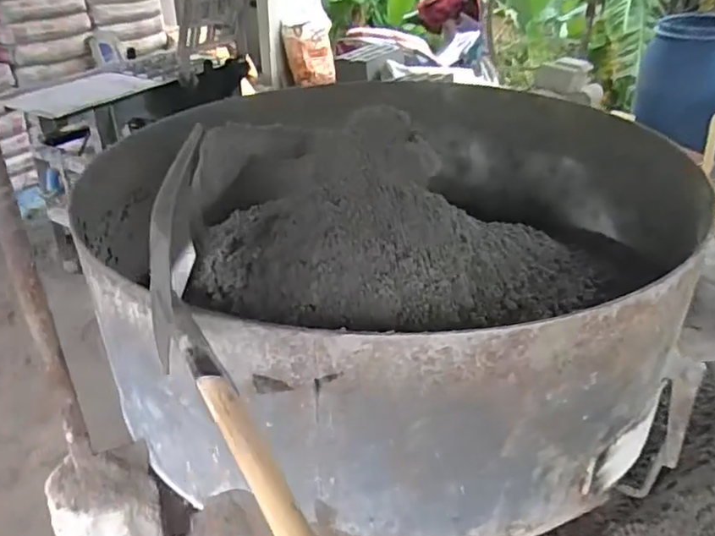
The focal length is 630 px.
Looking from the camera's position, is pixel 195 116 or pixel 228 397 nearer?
pixel 228 397

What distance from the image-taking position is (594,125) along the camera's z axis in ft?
5.81

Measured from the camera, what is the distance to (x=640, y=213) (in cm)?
151.9

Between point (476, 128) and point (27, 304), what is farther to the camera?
point (476, 128)

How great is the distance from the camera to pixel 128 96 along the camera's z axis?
266.4cm

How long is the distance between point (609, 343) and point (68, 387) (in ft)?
3.02

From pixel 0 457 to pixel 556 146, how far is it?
2.00m

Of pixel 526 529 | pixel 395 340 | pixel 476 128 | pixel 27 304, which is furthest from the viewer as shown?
pixel 476 128

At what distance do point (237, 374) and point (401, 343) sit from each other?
0.27 m

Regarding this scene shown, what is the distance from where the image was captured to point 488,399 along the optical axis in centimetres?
94.0

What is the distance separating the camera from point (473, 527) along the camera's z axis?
111.7cm

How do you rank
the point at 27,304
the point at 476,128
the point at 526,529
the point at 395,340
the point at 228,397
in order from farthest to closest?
the point at 476,128 > the point at 526,529 > the point at 27,304 > the point at 395,340 > the point at 228,397

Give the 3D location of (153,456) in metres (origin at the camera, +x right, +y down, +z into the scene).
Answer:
(-0.425, 0.393, 1.276)

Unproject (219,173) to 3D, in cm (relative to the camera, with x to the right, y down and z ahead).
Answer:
(-31.9, -21.7, 145.5)

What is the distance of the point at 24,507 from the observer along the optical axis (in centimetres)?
181.5

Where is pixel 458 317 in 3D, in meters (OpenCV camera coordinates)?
(0.162, 0.081, 1.031)

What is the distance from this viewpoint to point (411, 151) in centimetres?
141.7

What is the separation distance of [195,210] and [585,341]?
0.90 metres

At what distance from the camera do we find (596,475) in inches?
45.93

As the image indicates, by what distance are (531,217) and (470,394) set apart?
3.629 ft

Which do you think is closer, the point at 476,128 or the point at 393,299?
the point at 393,299

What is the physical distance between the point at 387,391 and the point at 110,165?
95.1cm

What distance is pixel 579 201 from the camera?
5.931 feet
